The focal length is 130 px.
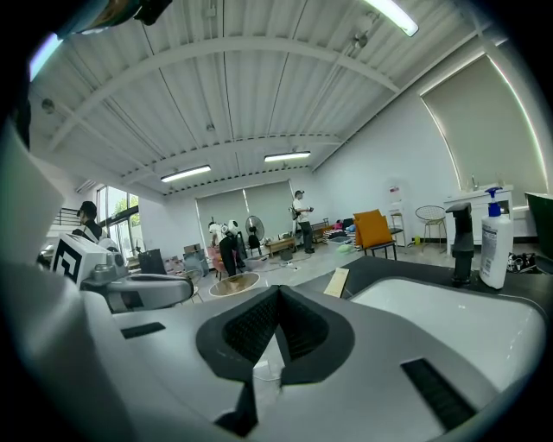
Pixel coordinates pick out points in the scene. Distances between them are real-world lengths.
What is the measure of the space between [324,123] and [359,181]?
1735 millimetres

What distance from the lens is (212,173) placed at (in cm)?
361.6

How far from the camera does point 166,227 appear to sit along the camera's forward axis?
150.36 inches

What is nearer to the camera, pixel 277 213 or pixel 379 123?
pixel 379 123

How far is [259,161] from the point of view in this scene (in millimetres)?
3697

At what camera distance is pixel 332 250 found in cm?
325.9

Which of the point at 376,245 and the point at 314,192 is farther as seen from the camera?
the point at 314,192

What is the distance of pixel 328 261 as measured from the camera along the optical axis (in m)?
2.655

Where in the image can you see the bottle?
(493,242)

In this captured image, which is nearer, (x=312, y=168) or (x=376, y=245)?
(x=376, y=245)

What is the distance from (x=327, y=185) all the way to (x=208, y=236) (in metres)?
4.586

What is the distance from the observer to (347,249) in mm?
2762

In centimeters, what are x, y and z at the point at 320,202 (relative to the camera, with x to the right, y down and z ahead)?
(166.3, -75.8, 504.3)

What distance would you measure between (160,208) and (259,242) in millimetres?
3886

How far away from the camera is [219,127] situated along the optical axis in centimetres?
197.4

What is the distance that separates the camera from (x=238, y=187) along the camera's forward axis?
176.40 inches

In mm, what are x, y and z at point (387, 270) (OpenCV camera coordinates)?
(410, 185, 389)

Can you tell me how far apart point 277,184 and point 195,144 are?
3149 mm
